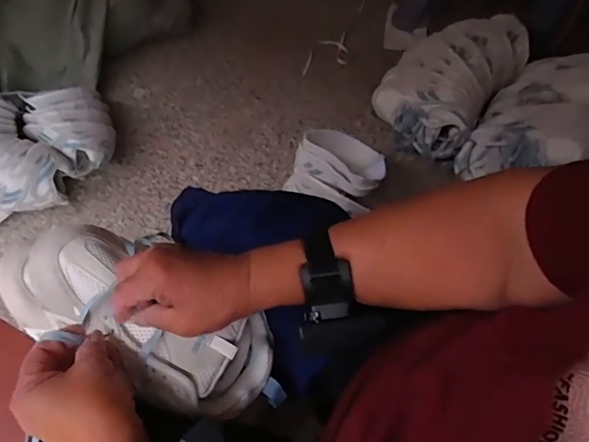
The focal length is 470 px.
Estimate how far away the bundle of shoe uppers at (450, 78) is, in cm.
105.5
